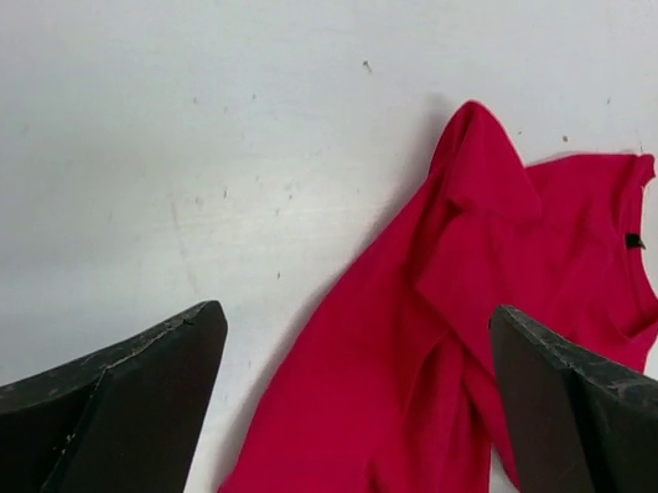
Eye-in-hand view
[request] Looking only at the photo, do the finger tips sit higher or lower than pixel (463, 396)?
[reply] Higher.
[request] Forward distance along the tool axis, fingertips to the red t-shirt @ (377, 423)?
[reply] 46 millimeters.
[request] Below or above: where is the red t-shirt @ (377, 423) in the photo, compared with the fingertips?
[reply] Below.
